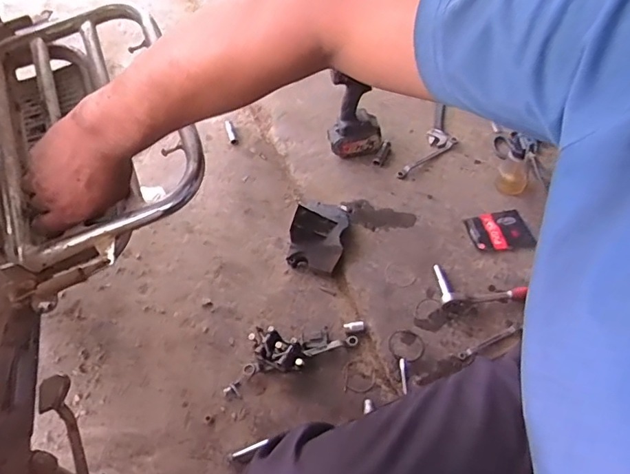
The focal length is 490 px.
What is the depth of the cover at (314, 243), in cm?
105.3
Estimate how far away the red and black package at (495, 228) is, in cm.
106.8
